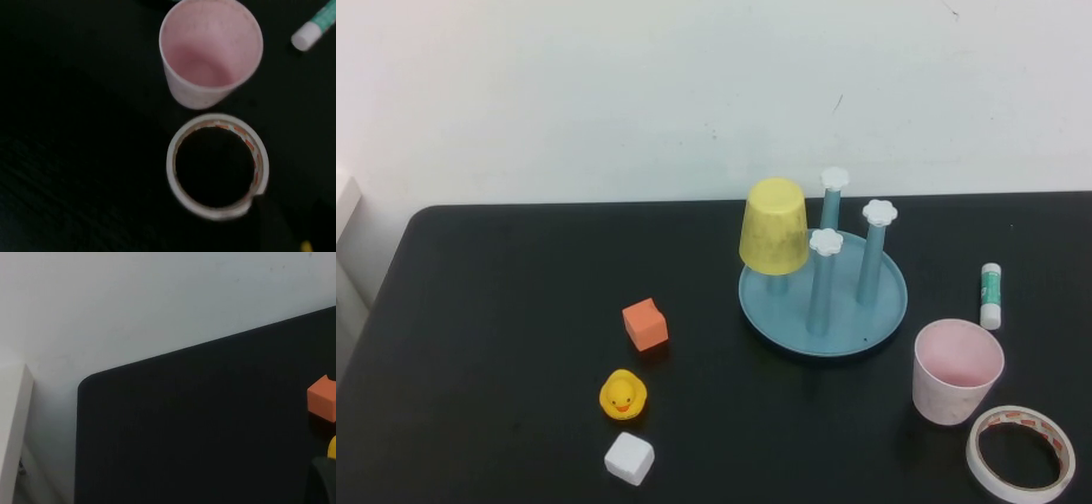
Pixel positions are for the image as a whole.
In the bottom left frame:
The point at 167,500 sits 49.8 centimetres from the camera.
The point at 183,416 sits 61.1 centimetres from the camera.
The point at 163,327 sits 72.3 centimetres from the camera.
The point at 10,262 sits 63.0 centimetres from the camera.
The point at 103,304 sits 68.6 centimetres from the camera.
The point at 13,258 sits 62.7 centimetres from the camera.
